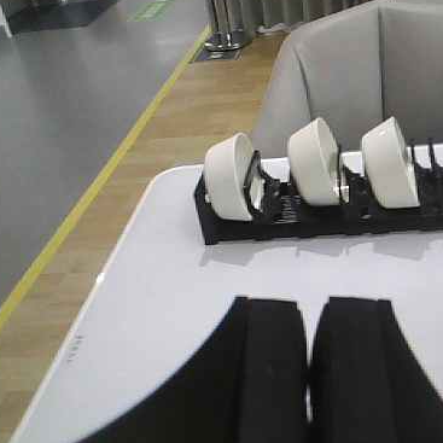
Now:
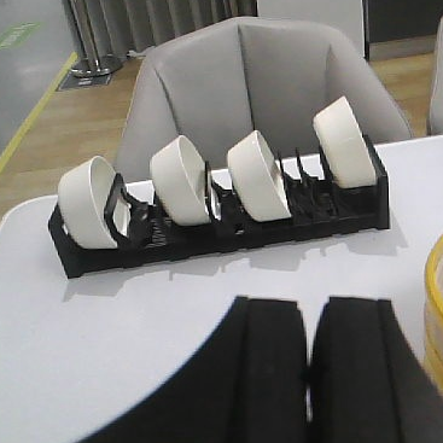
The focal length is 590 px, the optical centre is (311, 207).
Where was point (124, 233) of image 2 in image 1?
[258, 207]
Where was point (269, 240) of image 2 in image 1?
[394, 228]
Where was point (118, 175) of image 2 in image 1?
[257, 152]
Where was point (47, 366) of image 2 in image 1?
[186, 323]
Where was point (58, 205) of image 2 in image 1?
[203, 176]
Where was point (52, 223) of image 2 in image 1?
[197, 193]
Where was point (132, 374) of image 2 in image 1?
hidden
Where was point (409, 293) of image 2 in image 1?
out of view
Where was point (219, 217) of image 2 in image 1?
[347, 200]
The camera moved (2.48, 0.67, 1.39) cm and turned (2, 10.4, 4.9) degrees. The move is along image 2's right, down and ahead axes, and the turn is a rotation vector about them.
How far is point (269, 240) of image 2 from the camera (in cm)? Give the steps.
Same point in image 1: (394, 228)
Lens distortion: small
Corrected for the turn = (394, 228) rotated by (-2, -10.4, -4.9) degrees = (289, 246)
Disparity in x = 289 - 269 = 20 px
Pixels from centre = 289 - 311 = -22 px
Depth = (focal length * move right - pixels from centre * move ahead) / disparity = (590 * 2.48 - (-22) * 1.39) / 20 = (1463.2 - (-30.58)) / 20 = 1493.78 / 20 = 74.7 cm
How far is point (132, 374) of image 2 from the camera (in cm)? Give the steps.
Same point in image 1: hidden, so can't triangulate
Depth: about 58.3 cm
